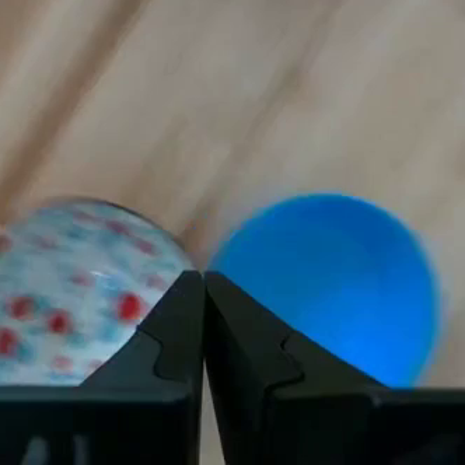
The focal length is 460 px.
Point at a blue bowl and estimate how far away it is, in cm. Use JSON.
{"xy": [325, 259], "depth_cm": 26.4}
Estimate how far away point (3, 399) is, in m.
0.03
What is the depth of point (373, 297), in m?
0.26
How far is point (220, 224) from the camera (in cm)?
28.9
